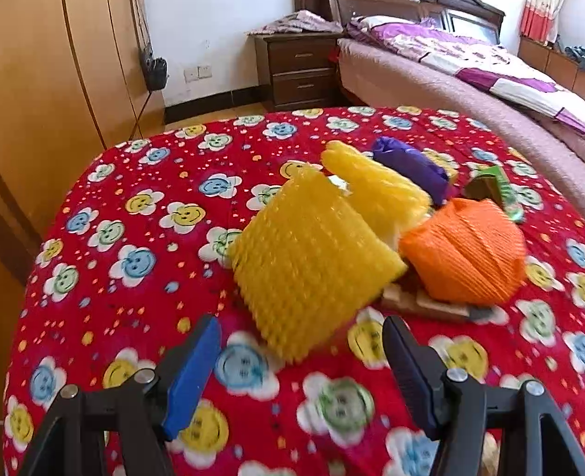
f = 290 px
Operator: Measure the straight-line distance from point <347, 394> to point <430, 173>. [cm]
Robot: 16.6 centimeters.
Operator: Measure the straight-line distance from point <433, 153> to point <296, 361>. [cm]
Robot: 25.0 centimeters.
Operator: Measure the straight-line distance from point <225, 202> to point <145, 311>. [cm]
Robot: 10.7 centimeters.
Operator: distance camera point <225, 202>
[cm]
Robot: 22.6 centimeters.
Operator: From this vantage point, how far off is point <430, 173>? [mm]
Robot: 197 millimeters.
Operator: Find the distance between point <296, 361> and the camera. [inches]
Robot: 5.3 inches.
